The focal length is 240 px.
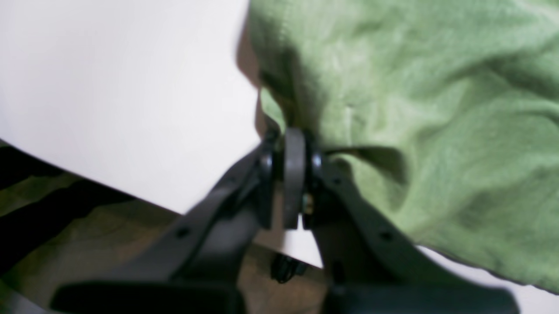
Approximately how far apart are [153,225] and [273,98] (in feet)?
3.209

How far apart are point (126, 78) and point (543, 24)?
0.205 meters

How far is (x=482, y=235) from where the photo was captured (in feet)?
0.488

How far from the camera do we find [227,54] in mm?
109

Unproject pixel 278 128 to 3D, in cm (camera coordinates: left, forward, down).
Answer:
(0.3, 11.5, -1.5)

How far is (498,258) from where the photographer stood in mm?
149

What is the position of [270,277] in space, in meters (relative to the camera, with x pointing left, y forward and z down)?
(0.058, 1.003, 0.498)

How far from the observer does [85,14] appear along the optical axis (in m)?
0.102

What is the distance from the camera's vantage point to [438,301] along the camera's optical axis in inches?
1.52

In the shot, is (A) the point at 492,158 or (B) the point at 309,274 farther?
(B) the point at 309,274

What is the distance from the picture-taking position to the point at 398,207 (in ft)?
0.418

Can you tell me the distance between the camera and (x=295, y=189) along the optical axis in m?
0.098

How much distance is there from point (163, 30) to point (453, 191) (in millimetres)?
171

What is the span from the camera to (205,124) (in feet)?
0.376

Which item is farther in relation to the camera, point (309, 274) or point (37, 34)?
point (309, 274)

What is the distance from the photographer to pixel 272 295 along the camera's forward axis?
3.335ft

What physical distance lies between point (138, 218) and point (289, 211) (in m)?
0.994

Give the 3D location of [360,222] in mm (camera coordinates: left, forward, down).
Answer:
(-22, 67, 18)

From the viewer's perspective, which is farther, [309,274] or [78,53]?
[309,274]

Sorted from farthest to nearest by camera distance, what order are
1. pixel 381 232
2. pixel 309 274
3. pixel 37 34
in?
pixel 309 274
pixel 37 34
pixel 381 232

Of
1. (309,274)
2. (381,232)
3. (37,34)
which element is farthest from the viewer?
(309,274)

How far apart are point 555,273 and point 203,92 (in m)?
0.246

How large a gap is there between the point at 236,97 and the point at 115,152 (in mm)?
64
